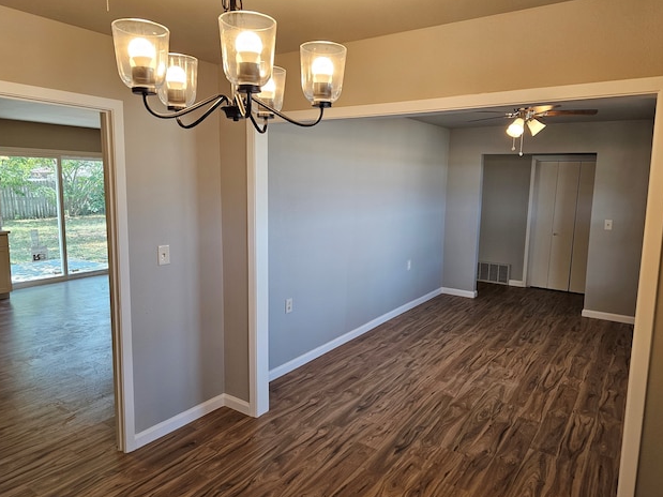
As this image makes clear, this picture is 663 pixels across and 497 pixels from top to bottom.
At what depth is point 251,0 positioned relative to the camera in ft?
6.32

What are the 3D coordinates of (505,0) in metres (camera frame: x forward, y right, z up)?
(1.90, 0.74, 1.06)

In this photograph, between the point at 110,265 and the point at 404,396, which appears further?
the point at 404,396

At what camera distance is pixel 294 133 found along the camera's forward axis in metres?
3.67

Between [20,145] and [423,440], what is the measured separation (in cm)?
725

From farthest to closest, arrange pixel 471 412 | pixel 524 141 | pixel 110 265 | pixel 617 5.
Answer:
pixel 524 141, pixel 471 412, pixel 110 265, pixel 617 5

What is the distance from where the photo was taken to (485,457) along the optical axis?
9.16 feet

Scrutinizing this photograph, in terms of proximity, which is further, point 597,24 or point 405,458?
point 405,458

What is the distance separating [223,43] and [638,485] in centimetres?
241

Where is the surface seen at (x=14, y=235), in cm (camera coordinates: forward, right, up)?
(702, -499, 21)

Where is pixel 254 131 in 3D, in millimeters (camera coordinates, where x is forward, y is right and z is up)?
(2871, -499, 759)

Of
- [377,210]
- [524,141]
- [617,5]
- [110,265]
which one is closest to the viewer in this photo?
[617,5]

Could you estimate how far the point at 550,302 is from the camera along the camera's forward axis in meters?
6.24

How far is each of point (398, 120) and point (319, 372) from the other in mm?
3042

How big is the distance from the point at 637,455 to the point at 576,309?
4.45 m

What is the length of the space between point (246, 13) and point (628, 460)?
2316mm

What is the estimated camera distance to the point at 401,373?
3994 millimetres

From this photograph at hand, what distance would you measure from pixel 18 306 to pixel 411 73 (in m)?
6.04

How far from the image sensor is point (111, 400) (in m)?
3.45

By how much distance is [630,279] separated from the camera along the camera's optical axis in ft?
17.5

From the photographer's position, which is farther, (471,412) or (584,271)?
(584,271)

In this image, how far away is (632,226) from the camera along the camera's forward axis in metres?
5.27

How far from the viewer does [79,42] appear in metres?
2.32
